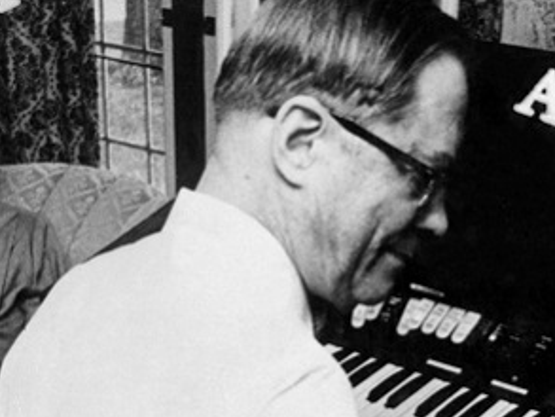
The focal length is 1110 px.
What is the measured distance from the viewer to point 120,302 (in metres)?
1.04

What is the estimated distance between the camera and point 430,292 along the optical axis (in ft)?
5.56

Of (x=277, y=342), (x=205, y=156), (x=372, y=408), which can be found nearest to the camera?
(x=277, y=342)

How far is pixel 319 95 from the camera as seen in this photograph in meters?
1.06

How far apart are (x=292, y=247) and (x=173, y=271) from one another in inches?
5.1

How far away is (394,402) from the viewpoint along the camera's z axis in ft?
5.18

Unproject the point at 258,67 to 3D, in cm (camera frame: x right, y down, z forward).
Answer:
(-2, -14, 107)

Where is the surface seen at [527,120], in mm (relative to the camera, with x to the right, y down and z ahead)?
(379, -134, 1662)

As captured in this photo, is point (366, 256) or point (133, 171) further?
point (133, 171)

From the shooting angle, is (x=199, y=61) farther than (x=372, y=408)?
Yes

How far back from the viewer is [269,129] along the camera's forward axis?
1065 mm

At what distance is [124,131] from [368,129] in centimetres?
104

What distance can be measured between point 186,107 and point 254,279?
957 mm

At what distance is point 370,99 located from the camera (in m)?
1.06

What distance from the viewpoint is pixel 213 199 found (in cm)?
106

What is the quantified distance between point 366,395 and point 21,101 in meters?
0.81

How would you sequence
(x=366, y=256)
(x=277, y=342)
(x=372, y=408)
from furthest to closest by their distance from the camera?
(x=372, y=408)
(x=366, y=256)
(x=277, y=342)

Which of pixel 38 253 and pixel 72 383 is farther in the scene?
pixel 38 253

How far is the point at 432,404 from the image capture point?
157 cm

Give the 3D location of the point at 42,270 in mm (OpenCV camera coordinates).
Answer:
(-372, 98, 1789)

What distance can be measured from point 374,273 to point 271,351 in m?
0.29

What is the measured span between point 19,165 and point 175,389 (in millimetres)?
1119

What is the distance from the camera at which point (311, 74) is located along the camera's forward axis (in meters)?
1.06
